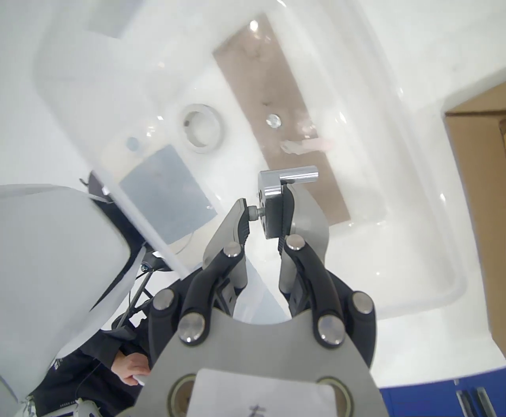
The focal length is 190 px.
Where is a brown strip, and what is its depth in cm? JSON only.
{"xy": [253, 76], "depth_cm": 17.8}
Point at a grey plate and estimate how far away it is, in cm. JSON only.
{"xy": [166, 192], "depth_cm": 20.9}
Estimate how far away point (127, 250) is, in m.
0.290
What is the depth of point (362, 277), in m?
0.242
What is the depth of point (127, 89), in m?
0.202
